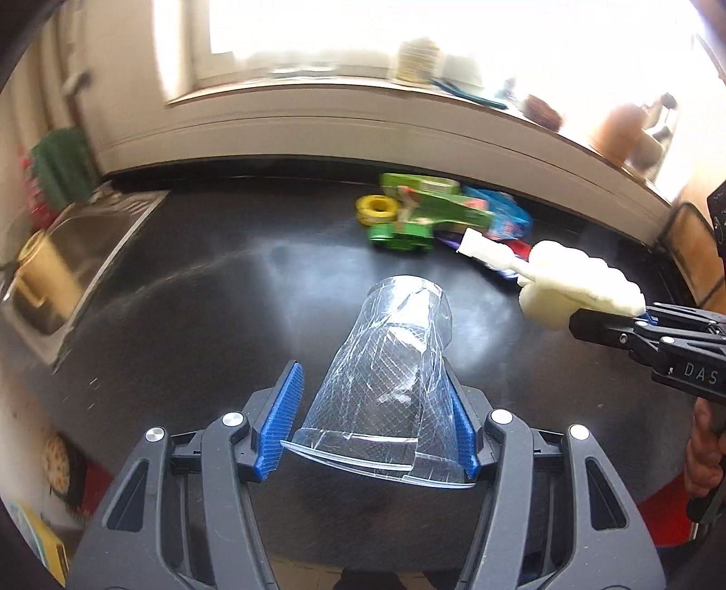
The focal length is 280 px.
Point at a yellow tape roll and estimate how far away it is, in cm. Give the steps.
Pixel: (374, 208)
Edges: (357, 211), (398, 207)
Size in pixels = sqrt((398 - 357)**2 + (211 - 207)**2) = 41 px
Real size ~ 5.8 cm
Distance from the camera = focal length * real size / size in pixels = 280 * 5.8 / 41 = 39.6 cm
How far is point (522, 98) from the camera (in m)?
0.323
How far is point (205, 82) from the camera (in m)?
0.373
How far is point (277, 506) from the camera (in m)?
0.167
